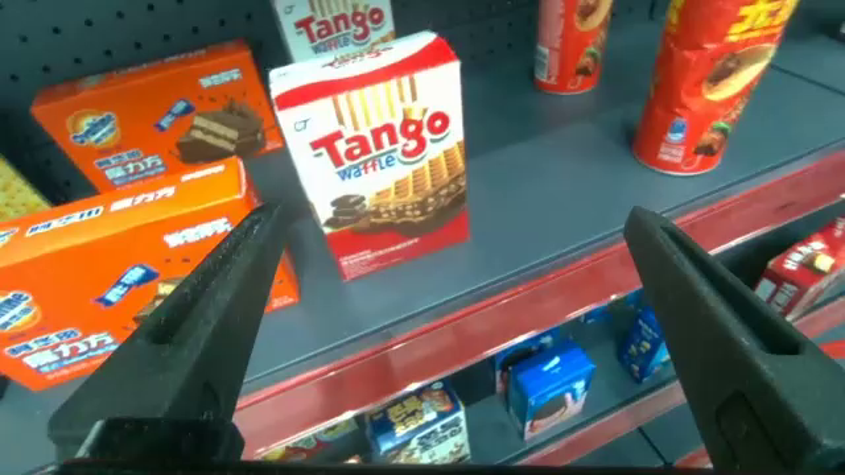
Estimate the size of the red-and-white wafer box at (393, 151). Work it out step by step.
Physical size ~ 9.9 cm
Opposite edges: (299, 178), (464, 131)
Size in pixels = sqrt((464 - 299)**2 + (178 - 131)**2) = 172 px
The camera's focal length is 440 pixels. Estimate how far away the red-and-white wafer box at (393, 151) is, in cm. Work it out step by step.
Distance = focal length * physical size / size in pixels = 440 * 9.9 / 172 = 25.3 cm
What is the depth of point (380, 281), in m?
0.307
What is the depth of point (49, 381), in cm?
27.8
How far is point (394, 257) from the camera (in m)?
0.309
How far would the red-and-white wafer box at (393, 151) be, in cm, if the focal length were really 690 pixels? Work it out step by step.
Distance = focal length * physical size / size in pixels = 690 * 9.9 / 172 = 39.7 cm
